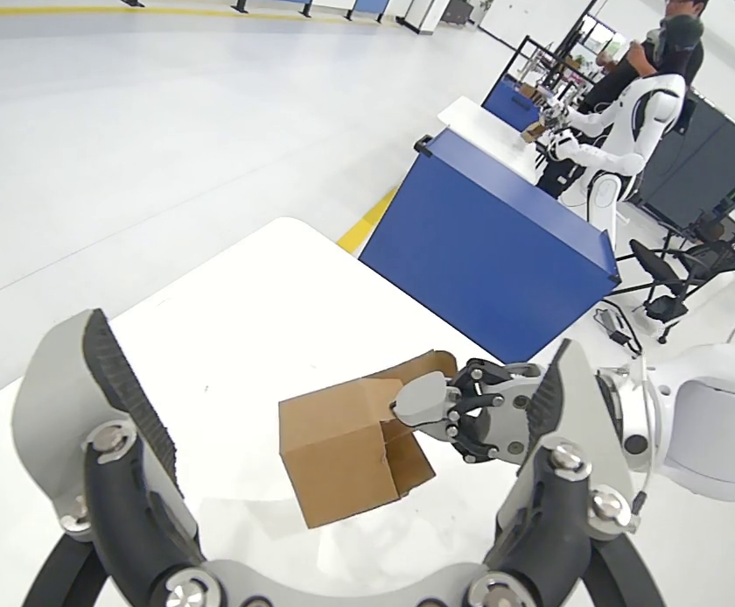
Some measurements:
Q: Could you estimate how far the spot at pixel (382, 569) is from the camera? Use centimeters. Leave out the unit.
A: 45.2
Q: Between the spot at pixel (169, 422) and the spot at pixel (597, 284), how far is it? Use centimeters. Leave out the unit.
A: 107.8
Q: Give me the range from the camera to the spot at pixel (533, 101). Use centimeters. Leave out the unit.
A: 279.2
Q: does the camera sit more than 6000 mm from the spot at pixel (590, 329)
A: no
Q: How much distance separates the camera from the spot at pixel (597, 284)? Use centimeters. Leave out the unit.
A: 112.2
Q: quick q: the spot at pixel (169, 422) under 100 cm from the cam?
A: yes
